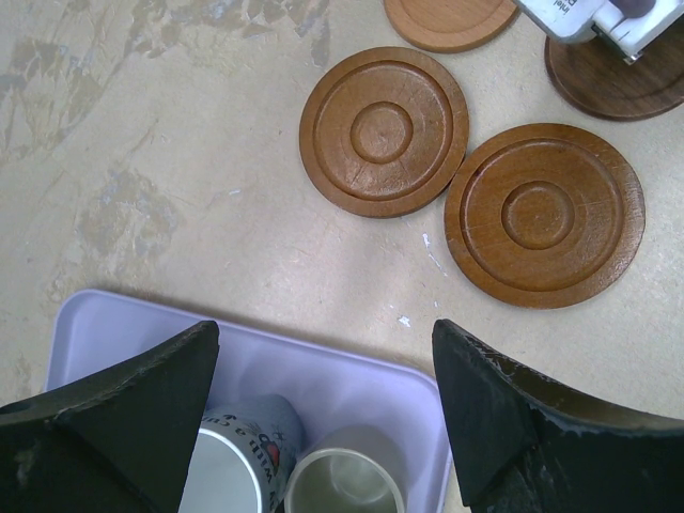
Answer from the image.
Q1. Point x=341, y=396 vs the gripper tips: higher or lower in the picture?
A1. lower

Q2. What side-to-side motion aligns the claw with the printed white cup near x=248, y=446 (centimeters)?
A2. 4.1 left

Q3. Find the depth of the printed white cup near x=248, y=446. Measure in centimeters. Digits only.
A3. 20.3

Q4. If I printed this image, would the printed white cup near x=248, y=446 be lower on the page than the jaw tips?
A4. yes

